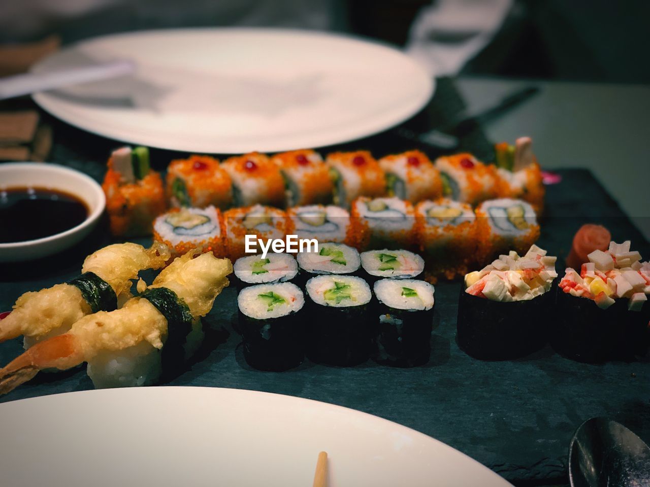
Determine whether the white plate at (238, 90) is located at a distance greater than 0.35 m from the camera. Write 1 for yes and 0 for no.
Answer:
1
